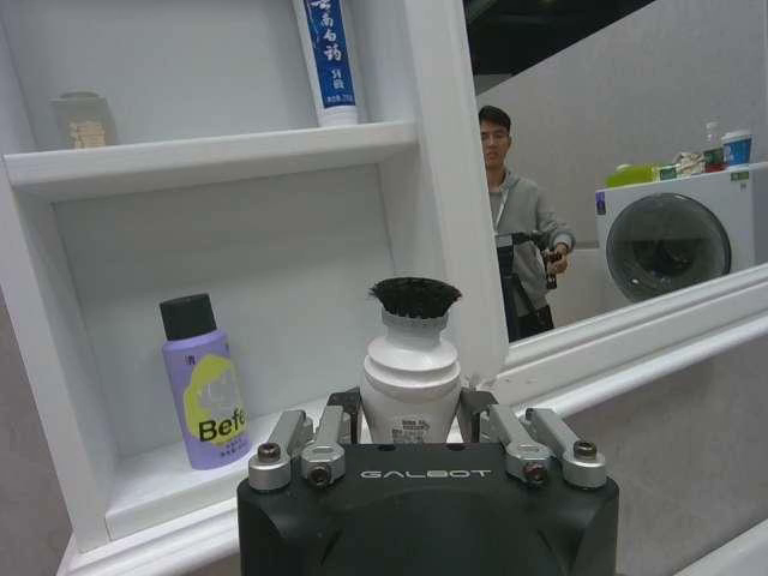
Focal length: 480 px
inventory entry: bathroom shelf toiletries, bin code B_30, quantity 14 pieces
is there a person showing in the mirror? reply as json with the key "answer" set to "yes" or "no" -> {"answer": "yes"}
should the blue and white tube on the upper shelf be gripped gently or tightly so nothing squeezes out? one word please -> gently
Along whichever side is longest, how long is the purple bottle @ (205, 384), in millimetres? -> 121 mm
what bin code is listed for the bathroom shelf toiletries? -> the bin code listed is B_30.
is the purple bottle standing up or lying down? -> the purple bottle is standing upright.
